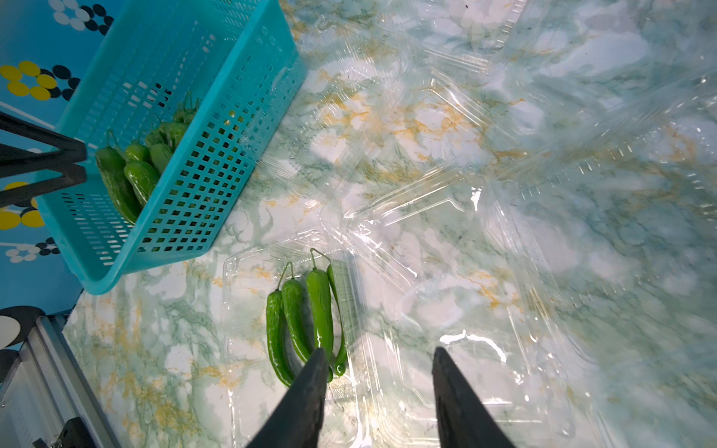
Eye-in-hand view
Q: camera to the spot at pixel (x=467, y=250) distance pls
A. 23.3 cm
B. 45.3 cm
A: A.
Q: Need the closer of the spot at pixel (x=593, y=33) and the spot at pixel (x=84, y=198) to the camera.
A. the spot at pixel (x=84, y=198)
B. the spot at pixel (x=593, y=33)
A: B.
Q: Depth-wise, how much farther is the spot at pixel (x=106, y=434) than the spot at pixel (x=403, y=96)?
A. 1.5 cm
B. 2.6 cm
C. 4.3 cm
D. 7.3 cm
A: D.
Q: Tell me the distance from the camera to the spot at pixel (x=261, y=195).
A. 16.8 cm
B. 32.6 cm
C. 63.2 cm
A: B.
